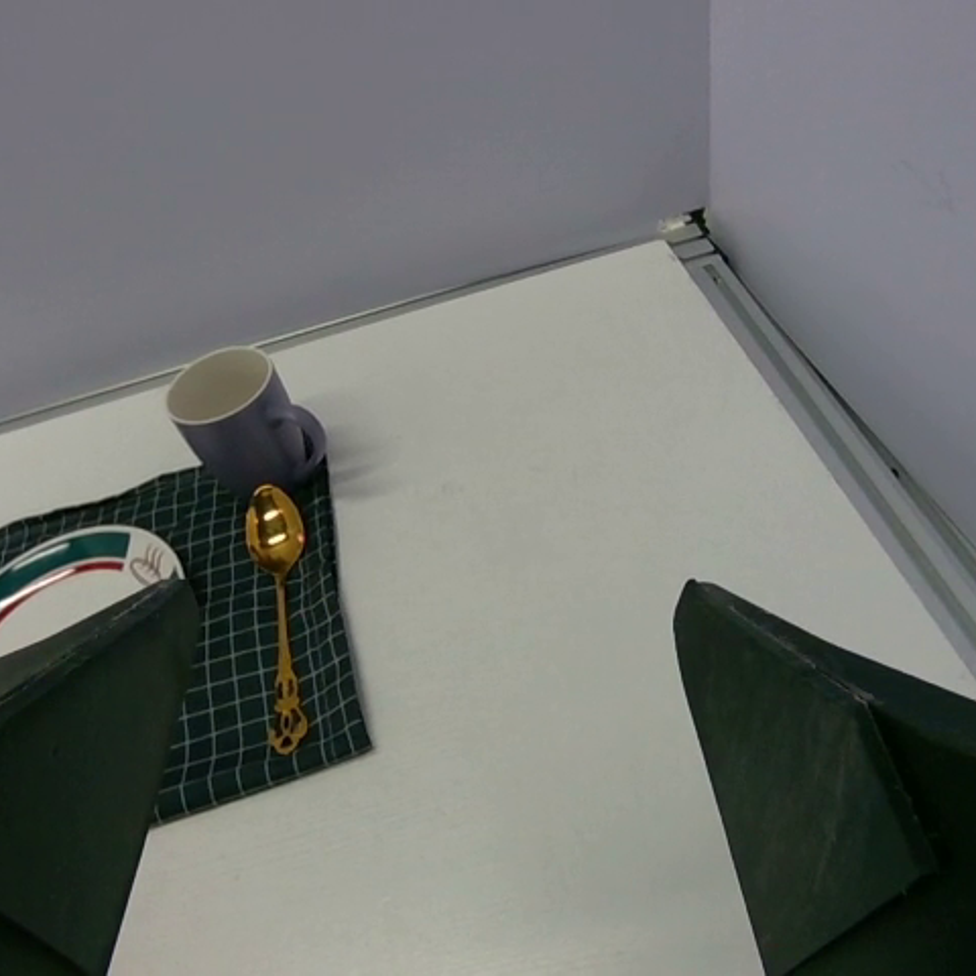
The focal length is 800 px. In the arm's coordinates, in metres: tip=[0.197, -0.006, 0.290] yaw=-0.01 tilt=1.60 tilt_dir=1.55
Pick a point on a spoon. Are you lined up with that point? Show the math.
Spoon: at (279, 608)
Going straight down, the gripper lands at: (591, 962)
Error right in the image ≈ -0.180 m
Error up in the image ≈ 0.217 m
Image right, in the arm's axes = (cos(yaw), sin(yaw)) = (cos(-0.01), sin(-0.01)) = (1.000, -0.010)
Image up, in the arm's axes = (-sin(yaw), cos(yaw)) = (0.010, 1.000)
Move = error right × image right + error up × image up = -0.180 × (1.000, -0.010) + 0.217 × (0.010, 1.000) = (-0.178, 0.219) m
Target = tip + move = (0.197, -0.006) + (-0.178, 0.219) = (0.019, 0.213) m
Distance to move = √((-0.178)² + 0.219²) = 0.282 m
Lined up (within 0.02 m)? 0.282 ≥ 0.02, so no
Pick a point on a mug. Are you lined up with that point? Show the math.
Mug: at (234, 421)
Going straight down, the gripper lands at: (591, 962)
Error right in the image ≈ -0.184 m
Error up in the image ≈ 0.301 m
Image right, in the arm's axes = (cos(yaw), sin(yaw)) = (cos(-0.01), sin(-0.01)) = (1.000, -0.010)
Image up, in the arm's axes = (-sin(yaw), cos(yaw)) = (0.010, 1.000)
Move = error right × image right + error up × image up = -0.184 × (1.000, -0.010) + 0.301 × (0.010, 1.000) = (-0.181, 0.303) m
Target = tip + move = (0.197, -0.006) + (-0.181, 0.303) = (0.016, 0.297) m
Distance to move = √((-0.181)² + 0.303²) = 0.353 m
Lined up (within 0.02 m)? 0.353 ≥ 0.02, so no
